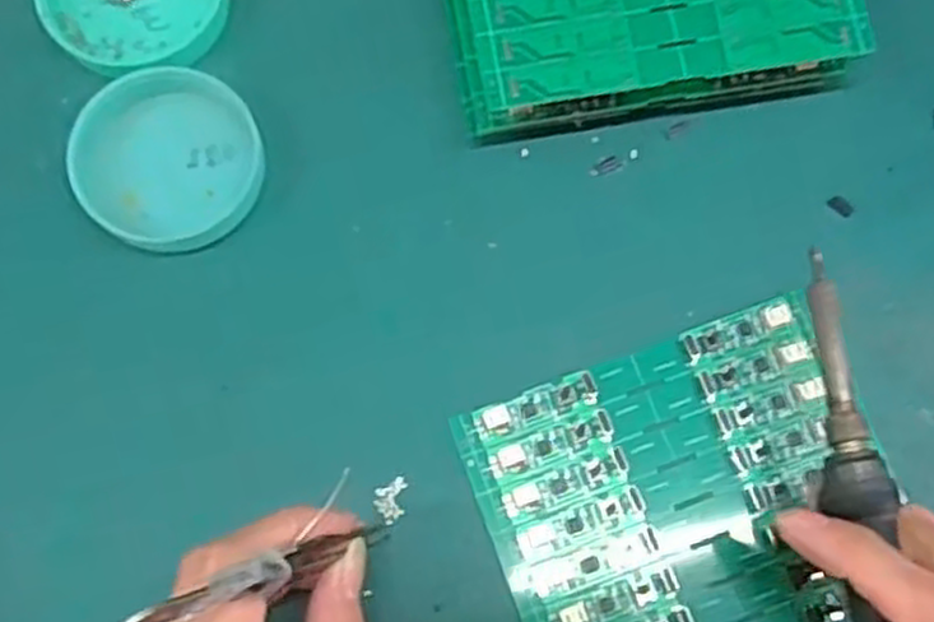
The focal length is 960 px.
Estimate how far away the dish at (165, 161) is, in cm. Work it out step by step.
Edges: (64, 161), (265, 161)
Actual size ≈ 7.1 cm
Apparent size = 265 − 64 = 201 px
Depth = focal length × actual size / apparent size = 960 × 7.1 / 201 = 33.9 cm
